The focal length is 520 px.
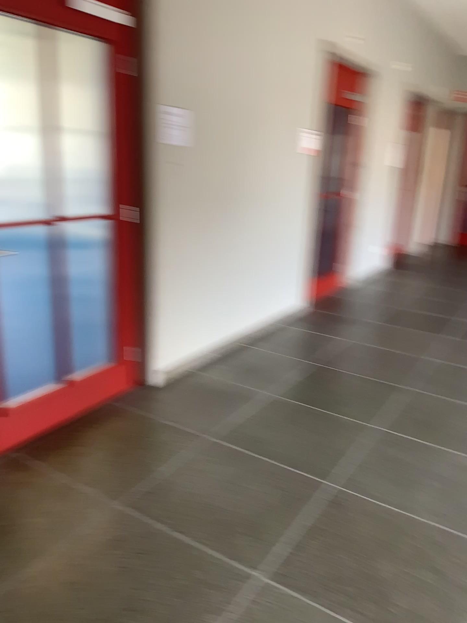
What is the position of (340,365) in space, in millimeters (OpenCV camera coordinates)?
(791, 413, 3879)

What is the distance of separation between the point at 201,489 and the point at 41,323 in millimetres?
1154

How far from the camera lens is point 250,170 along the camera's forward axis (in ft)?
13.4

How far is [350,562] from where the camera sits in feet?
6.41

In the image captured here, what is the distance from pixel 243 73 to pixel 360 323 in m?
2.46

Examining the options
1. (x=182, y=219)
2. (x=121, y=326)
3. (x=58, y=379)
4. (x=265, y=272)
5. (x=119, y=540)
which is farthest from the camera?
(x=265, y=272)

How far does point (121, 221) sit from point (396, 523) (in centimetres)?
209

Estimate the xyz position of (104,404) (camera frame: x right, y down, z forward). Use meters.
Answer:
(-0.77, 0.56, 3.06)

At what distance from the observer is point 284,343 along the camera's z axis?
4312 millimetres

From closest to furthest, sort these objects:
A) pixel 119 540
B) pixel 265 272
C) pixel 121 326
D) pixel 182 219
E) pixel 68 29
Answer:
pixel 119 540, pixel 68 29, pixel 121 326, pixel 182 219, pixel 265 272

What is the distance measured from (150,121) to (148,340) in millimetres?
1334

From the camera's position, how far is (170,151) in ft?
10.5

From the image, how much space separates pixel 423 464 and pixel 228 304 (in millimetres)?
2000

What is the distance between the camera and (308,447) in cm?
272

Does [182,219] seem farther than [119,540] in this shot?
Yes

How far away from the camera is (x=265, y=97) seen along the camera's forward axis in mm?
4055

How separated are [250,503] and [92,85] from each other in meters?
2.18

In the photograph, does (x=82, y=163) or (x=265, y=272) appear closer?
(x=82, y=163)

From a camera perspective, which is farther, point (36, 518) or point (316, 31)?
point (316, 31)

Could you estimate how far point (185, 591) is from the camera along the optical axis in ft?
5.85

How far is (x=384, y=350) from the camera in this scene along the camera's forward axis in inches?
166

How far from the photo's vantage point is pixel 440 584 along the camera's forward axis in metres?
1.88

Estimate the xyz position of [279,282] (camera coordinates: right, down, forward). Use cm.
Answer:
(43, -26, 495)
